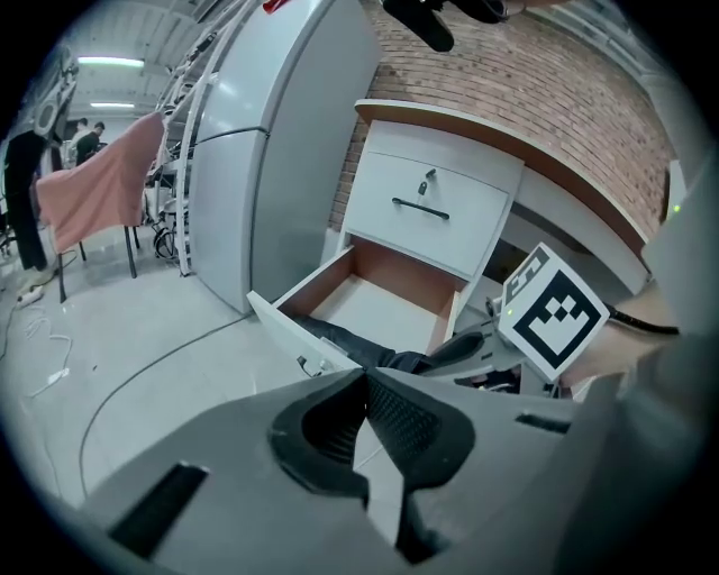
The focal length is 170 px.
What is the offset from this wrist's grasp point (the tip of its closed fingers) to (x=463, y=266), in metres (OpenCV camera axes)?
(0.197, -0.090, 0.192)

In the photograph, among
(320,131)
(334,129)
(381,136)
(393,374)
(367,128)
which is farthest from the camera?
(367,128)

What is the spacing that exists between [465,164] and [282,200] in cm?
59.2

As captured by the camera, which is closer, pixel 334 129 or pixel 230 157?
pixel 230 157

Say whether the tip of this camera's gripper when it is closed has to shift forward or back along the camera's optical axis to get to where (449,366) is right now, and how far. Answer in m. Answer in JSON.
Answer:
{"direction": "forward", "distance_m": 0.036}

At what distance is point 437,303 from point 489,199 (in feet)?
0.860

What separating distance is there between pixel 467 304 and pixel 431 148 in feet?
2.197

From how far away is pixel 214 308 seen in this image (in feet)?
1.974

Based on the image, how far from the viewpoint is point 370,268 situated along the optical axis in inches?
18.11

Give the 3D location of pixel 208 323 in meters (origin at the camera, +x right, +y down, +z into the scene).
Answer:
(-0.609, 0.158, 0.537)

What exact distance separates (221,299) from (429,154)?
0.909 meters

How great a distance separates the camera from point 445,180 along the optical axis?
0.270m

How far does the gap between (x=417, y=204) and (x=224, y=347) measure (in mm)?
735

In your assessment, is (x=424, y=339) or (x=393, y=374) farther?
(x=424, y=339)

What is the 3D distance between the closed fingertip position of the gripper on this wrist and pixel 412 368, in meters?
0.108

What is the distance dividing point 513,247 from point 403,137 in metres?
0.632

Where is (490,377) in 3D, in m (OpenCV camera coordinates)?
(0.116, 0.083, 0.117)

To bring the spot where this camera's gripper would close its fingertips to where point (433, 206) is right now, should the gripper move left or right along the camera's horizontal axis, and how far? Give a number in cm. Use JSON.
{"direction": "right", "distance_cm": 13.3}

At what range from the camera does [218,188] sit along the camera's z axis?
17.58 inches

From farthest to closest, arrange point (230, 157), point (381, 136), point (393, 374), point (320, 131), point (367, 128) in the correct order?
1. point (367, 128)
2. point (320, 131)
3. point (230, 157)
4. point (381, 136)
5. point (393, 374)

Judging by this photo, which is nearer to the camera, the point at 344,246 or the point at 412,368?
the point at 412,368

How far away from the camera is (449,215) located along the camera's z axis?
0.286 m

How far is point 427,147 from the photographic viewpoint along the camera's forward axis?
0.869 ft

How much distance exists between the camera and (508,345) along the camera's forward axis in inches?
4.28

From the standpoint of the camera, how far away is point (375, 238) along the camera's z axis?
36.7cm

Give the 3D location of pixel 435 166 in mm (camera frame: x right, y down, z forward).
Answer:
(145, -228, 270)

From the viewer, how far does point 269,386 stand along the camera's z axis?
45.5 centimetres
